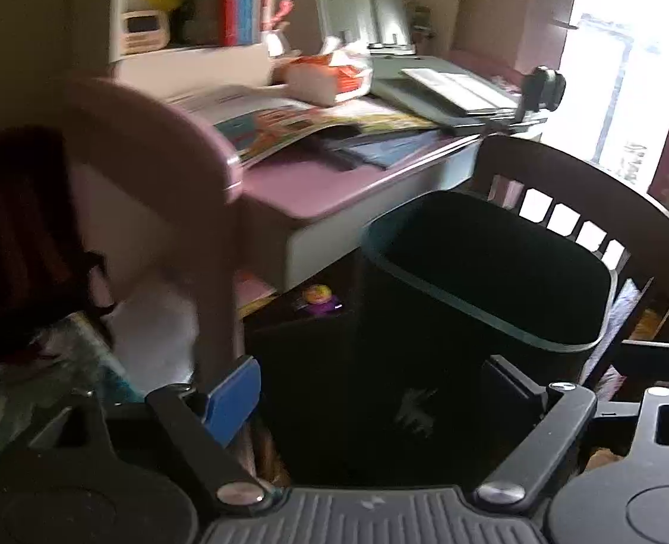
### what's the real distance the grey stand at pixel 436,90 to the spot at 167,426
Roughly 78.0 centimetres in a straight line.

### Is the crumpled orange-and-white wrapper at pixel 326,78 nearer the camera than the dark wooden chair at pixel 614,211 is?
No.

### what depth is the spot at 246,264 at
It's roughly 46.4 centimetres from the lens.

### Between the pink desk at pixel 311,188 and the dark green trash bin at pixel 486,283, what's closest to the camera?
The pink desk, I think.

